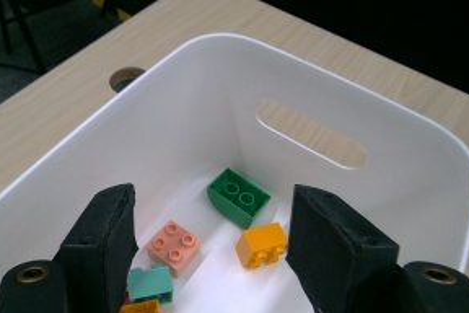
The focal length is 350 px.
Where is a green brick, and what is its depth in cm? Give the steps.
Pixel: (238, 194)
Edges: (211, 181), (258, 214)
Size in the image = sqrt((258 - 211)^2 + (214 - 181)^2) = 57 px
Actual size: about 4.9 cm
Distance from the camera = focal length * actual size / size in the image = 350 * 4.9 / 57 = 30.1 cm
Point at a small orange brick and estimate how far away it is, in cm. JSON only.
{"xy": [261, 245], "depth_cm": 27.2}
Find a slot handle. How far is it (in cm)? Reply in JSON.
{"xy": [310, 136], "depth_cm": 38.1}
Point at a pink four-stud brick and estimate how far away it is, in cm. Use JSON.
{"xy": [175, 246], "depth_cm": 28.0}
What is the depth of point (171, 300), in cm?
27.5
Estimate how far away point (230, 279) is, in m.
0.290
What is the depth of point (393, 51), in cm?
65.3
